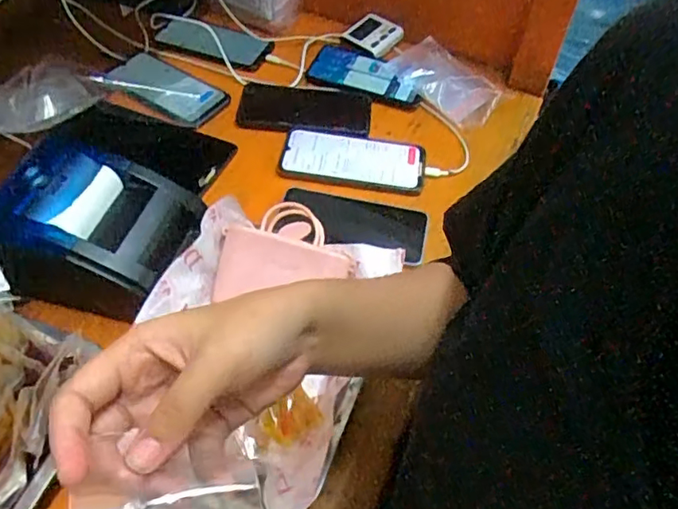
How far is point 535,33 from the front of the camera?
30.10 inches

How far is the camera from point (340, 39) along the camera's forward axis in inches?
33.34

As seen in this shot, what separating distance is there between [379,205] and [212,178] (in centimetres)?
19.9

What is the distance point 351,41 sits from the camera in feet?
2.774

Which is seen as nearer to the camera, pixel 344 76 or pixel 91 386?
pixel 91 386

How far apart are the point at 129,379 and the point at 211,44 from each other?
67.7 cm

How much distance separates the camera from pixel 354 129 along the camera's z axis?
73.9 centimetres

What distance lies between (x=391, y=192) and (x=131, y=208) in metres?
0.289

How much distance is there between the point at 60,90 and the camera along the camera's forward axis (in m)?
0.708

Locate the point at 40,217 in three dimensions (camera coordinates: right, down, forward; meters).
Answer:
(-0.261, -0.032, 0.506)

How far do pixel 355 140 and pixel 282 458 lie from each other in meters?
0.401

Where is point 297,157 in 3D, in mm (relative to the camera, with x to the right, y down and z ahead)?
(-51, -118, 701)

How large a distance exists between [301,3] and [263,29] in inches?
2.75

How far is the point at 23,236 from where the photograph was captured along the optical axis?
49.6cm

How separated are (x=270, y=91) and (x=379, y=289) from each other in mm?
505

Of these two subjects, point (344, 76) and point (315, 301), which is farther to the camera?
point (344, 76)

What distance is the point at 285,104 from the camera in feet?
2.520

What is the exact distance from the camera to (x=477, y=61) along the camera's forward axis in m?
0.813

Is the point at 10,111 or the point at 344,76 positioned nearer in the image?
the point at 10,111

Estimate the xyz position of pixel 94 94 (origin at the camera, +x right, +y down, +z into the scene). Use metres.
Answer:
(-0.304, -0.199, 0.719)

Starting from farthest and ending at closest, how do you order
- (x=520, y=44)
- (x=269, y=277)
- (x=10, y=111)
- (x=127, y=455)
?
1. (x=520, y=44)
2. (x=10, y=111)
3. (x=269, y=277)
4. (x=127, y=455)

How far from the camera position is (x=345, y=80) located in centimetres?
80.7

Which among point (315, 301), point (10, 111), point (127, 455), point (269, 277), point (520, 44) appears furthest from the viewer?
point (520, 44)
